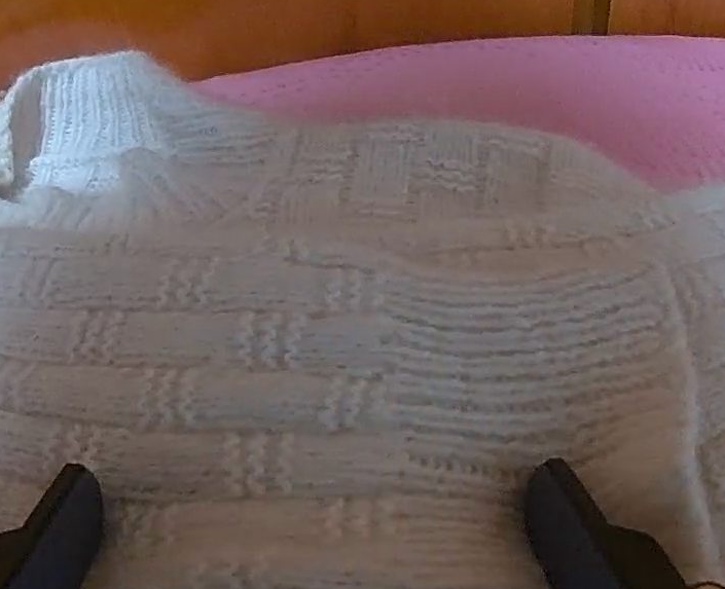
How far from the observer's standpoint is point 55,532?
8.7 centimetres

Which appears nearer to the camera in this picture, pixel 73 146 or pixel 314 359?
pixel 314 359

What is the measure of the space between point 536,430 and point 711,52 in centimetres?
30.9

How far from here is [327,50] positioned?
1.196 ft

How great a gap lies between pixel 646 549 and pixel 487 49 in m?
0.284

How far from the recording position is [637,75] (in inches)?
11.46

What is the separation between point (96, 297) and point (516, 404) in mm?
100

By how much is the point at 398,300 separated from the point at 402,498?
0.149ft

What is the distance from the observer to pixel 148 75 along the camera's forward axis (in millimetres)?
230

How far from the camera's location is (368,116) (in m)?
0.278

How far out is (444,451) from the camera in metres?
0.121

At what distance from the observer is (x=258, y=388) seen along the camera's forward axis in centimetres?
12.9

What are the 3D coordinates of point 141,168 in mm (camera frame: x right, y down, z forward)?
(-79, -46, 217)

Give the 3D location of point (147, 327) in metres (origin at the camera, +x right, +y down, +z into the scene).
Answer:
(-0.049, 0.007, 0.140)

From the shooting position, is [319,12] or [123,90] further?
[319,12]

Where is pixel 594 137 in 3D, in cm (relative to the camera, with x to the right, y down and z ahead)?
(10.0, -6.7, 25.4)

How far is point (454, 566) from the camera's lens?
0.103 m

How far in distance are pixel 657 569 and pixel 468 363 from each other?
62 millimetres

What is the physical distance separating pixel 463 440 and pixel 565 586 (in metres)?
0.038

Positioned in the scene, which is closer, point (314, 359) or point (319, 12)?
point (314, 359)

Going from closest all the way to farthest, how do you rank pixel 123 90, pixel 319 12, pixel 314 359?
pixel 314 359, pixel 123 90, pixel 319 12

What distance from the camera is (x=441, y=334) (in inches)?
5.34

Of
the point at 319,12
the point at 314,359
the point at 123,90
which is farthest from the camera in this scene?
the point at 319,12
